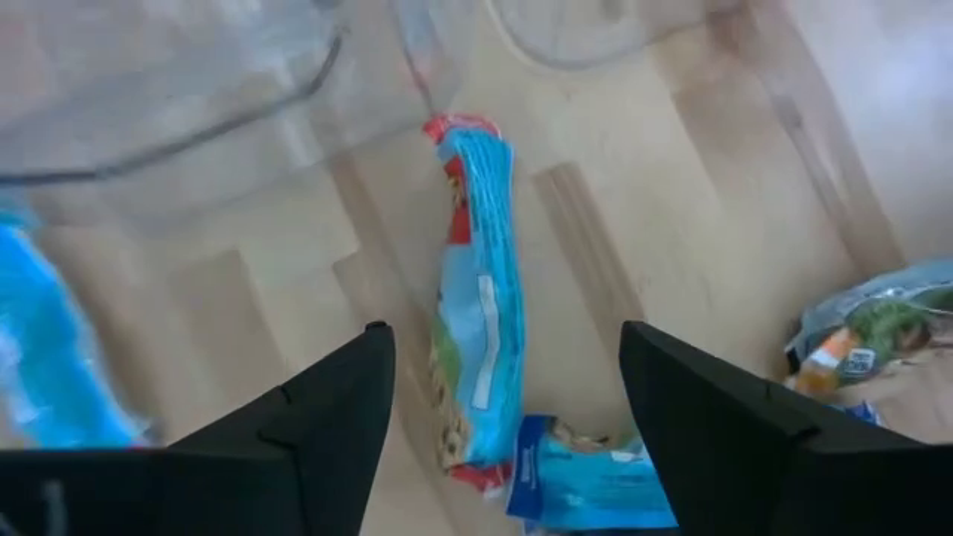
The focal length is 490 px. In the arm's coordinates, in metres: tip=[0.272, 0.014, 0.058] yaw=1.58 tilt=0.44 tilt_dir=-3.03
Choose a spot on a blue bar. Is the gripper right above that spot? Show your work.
Blue bar: pixel (477, 298)
Where the gripper would land: (516, 338)
Offset right in the picture ≈ -0.012 m
Offset up in the picture ≈ 0.013 m
Picture right, in the arm's axes = (cos(yaw), sin(yaw)) = (cos(1.58), sin(1.58)) = (-0.009, 1.000)
Picture up, in the arm's axes = (-sin(yaw), cos(yaw)) = (-1.000, -0.009)
Move = offset right · picture right + offset up · picture up = -0.012 · (-0.009, 1.000) + 0.013 · (-1.000, -0.009) = (-0.013, -0.012) m
Goal = tip + move = (0.272, 0.014) + (-0.013, -0.012) = (0.259, 0.002) m
Length of the move = √((-0.013)² + (-0.012)²) = 0.018 m
Lined up (within 0.02 m)? 0.018 < 0.02, so yes
